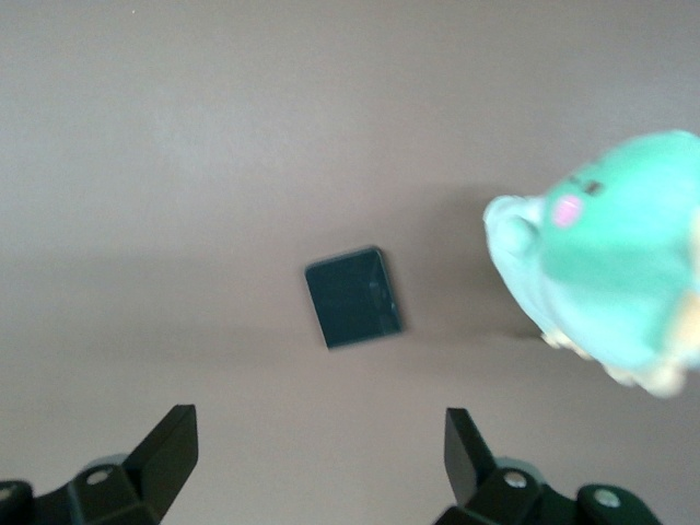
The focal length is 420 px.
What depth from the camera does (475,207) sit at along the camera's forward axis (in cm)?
37.1

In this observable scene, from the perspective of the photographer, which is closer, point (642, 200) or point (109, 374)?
point (642, 200)

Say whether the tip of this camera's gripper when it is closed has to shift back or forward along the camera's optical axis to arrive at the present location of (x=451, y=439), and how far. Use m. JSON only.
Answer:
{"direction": "back", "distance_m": 0.024}

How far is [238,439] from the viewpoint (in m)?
0.442

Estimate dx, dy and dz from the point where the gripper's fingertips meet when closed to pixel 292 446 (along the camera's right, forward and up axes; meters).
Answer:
(-0.051, 0.272, -0.129)

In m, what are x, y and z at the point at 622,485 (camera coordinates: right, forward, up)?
(0.257, 0.398, -0.210)

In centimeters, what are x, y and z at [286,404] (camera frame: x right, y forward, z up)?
(-6.8, 42.8, -14.2)

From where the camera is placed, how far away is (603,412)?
389mm

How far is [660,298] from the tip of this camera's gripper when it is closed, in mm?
162

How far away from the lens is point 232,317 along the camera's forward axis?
41.9 centimetres

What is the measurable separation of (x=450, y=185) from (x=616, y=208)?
7.01 inches

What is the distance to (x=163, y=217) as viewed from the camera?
1.343 ft

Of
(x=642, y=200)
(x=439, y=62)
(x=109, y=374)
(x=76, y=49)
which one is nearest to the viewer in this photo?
(x=642, y=200)

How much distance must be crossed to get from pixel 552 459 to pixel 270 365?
0.288 m

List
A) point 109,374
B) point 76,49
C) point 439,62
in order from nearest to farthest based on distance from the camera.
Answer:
1. point 439,62
2. point 76,49
3. point 109,374

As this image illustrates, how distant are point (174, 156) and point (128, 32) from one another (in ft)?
0.385

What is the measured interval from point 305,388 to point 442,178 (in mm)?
241

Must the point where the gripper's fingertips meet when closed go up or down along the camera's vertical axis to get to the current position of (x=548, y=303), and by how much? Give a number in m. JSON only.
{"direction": "up", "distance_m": 0.036}

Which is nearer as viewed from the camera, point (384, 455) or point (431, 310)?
point (431, 310)

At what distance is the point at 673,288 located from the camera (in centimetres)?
19.1

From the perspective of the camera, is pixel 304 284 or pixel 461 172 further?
pixel 304 284

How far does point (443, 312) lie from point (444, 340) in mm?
28

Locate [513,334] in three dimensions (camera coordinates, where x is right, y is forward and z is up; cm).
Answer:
(14.7, 38.7, -6.4)

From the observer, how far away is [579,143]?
351 mm

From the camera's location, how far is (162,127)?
1.292 ft

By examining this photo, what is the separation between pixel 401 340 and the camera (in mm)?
402

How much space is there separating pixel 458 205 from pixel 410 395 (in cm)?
18.7
